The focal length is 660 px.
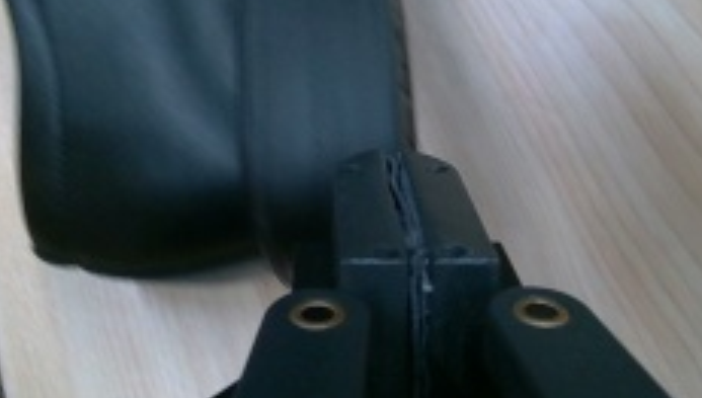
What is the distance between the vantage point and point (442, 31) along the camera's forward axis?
0.699 ft

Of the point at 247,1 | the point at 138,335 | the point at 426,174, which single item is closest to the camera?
the point at 426,174

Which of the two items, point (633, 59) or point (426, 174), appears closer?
point (426, 174)

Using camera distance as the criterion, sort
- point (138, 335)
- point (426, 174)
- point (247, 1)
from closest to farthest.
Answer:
point (426, 174)
point (247, 1)
point (138, 335)

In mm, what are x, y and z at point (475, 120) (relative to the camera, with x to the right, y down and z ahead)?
(38, -25, 204)

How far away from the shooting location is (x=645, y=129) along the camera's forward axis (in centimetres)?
19.8

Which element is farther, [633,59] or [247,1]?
[633,59]

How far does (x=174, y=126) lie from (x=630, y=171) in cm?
13.1

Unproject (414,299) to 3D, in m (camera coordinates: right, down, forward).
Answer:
(0.008, 0.012, 0.080)

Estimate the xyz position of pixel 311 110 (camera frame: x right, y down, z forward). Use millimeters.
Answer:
(-8, -17, 129)

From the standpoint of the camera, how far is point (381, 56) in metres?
0.128

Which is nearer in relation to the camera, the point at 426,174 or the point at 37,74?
the point at 426,174

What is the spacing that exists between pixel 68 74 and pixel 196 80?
0.031m

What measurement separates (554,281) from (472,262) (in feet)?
0.393

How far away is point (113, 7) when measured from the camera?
150 mm

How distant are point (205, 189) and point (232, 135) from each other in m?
0.015

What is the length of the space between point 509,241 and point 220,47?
0.328 feet

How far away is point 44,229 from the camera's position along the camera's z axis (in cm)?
16.1

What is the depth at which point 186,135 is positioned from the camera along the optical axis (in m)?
0.149

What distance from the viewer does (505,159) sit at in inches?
7.89

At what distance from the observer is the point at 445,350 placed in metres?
0.081

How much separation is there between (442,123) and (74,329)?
129 mm

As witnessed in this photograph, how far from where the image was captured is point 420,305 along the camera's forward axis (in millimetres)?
80
